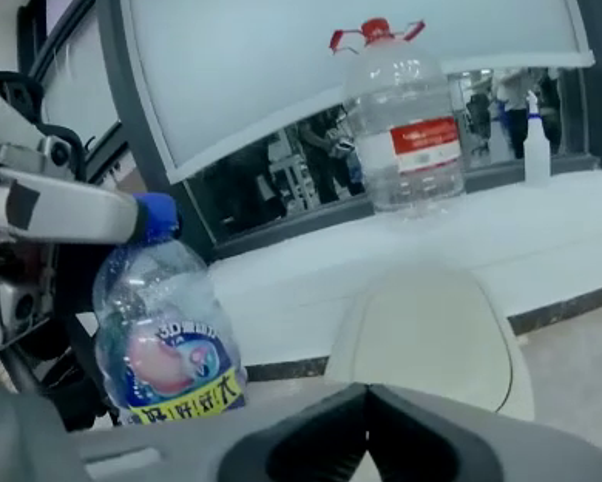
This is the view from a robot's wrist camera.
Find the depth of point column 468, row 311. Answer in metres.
~0.212 m
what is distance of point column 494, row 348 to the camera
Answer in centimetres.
~15.8 cm
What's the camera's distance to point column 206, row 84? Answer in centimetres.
~78.5 cm
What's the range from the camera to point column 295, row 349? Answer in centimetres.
~66.0 cm
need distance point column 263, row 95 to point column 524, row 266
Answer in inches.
~36.6 in
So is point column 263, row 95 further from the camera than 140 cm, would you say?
No
